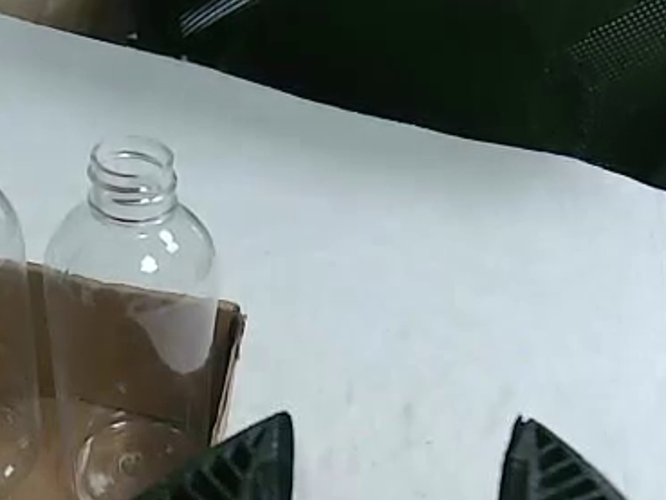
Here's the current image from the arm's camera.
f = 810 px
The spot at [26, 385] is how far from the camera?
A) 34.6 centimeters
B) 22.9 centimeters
B) 22.9 centimeters
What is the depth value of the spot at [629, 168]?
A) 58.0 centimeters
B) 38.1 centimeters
A) 58.0 centimeters
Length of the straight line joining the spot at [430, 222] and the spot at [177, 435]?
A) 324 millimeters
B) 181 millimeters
B) 181 millimeters
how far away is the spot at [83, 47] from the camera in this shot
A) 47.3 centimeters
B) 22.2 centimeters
A) 47.3 centimeters
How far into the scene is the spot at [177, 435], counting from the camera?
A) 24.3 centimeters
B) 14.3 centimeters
A) 24.3 centimeters
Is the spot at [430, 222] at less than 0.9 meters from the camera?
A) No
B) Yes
B) Yes
